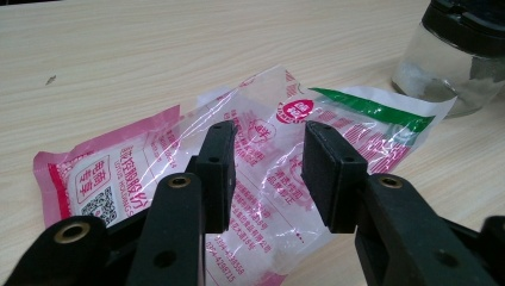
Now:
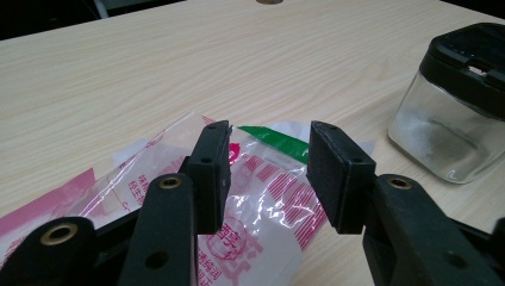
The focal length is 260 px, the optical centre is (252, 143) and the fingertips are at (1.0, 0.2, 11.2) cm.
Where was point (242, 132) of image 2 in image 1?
[314, 93]
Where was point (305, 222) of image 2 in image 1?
[380, 162]
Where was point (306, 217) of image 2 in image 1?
[380, 159]
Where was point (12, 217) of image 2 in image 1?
[109, 137]
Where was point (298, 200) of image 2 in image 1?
[372, 146]
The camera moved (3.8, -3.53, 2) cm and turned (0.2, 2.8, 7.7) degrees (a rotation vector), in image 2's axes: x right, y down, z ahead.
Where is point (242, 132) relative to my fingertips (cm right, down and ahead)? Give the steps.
Same point in image 1: (314, 93)
Lens distortion: small
Corrected for the turn = (314, 93) rotated by (-0.2, -2.8, -7.7) degrees = (294, 87)
Parallax in x = 294 - 242 = 52 px
Pixels from centre = 294 - 252 = 42 px
Depth = (focal length * move right - pixels from centre * move ahead) / parallax = (260 * 3.8 - 42 * 2) / 52 = (988 - 84) / 52 = 904 / 52 = 17.4 cm
Right of the camera = (x - centre x) * depth / focal length = (242 - 252) * 17.4 / 260 = -0.7 cm
Down from the camera = (y - centre y) * depth / focal length = (132 - 143) * 17.4 / 260 = -0.7 cm
Offset = (right, down, depth) - fingertips = (-0.7, -0.7, 17.4) - (1.0, 0.2, 11.2) = (-1.7, -0.9, 6.2) cm
Between the fingers? no
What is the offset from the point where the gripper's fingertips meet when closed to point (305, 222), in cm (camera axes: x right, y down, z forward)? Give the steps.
Same point in image 1: (380, 162)
Lens distortion: small
Corrected for the turn = (380, 162) rotated by (-0.2, -2.8, -7.7) degrees = (366, 146)
Parallax in y = 146 - 222 = -76 px
Pixels from centre = 146 - 143 = 3 px
Depth = (focal length * move down - pixels from centre * move ahead) / parallax = (260 * (-3.53) - 3 * 2) / (-76) = (-917.8 - 6) / (-76) = -923.8 / (-76) = 12.2 cm
Right of the camera = (x - centre x) * depth / focal length = (305 - 252) * 12.2 / 260 = 2.5 cm
Down from the camera = (y - centre y) * depth / focal length = (222 - 143) * 12.2 / 260 = 3.7 cm
Offset = (right, down, depth) - fingertips = (2.5, 3.7, 12.2) - (1.0, 0.2, 11.2) = (1.5, 3.5, 1.0) cm
Between the fingers? no
